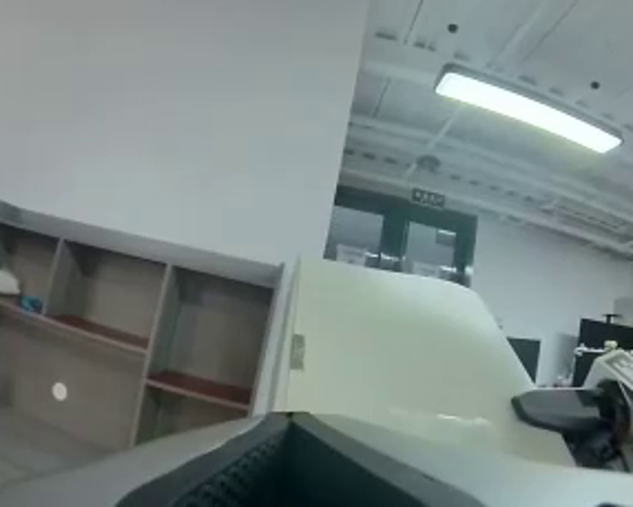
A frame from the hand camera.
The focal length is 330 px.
Is the separation between the spot at pixel (5, 27) and the camera under 0.5 metres? no
Estimate the distance between the camera and the spot at pixel (14, 452). ~0.597 metres
The spot at pixel (206, 87) — depth? ~0.966 metres
what is distance of the spot at pixel (138, 18) to the camera ~1.002 metres
Length of the straight line joining the spot at pixel (14, 452) and the spot at pixel (206, 87)? ~1.208 metres
The spot at pixel (392, 145) is how far from the camera? ~2.952 metres
